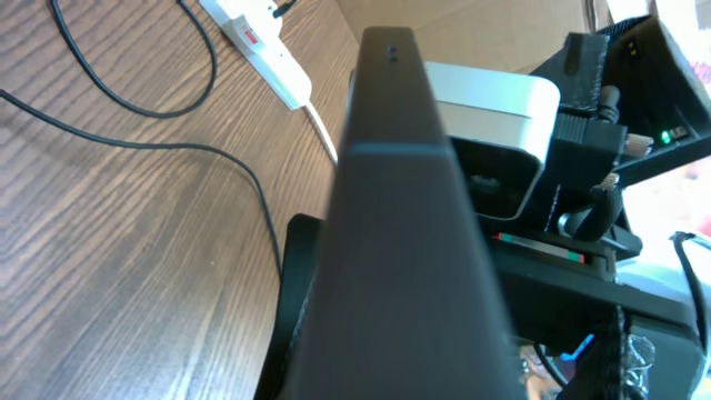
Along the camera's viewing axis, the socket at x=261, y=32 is 0.439 meters out.
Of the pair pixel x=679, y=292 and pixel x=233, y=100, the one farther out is pixel x=233, y=100.
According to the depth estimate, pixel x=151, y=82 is 0.358 meters from the camera.
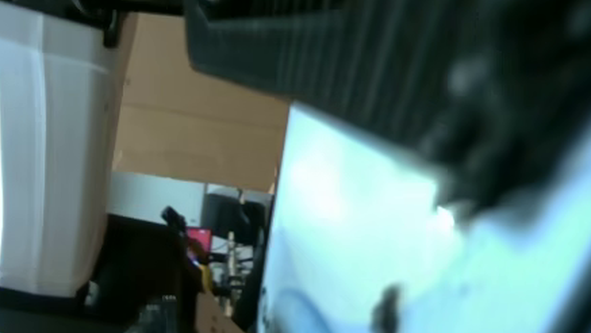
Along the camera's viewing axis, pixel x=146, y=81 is 0.876 meters out.
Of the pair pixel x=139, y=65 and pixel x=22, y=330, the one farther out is pixel x=139, y=65.
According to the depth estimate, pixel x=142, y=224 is 0.338 meters from the camera.
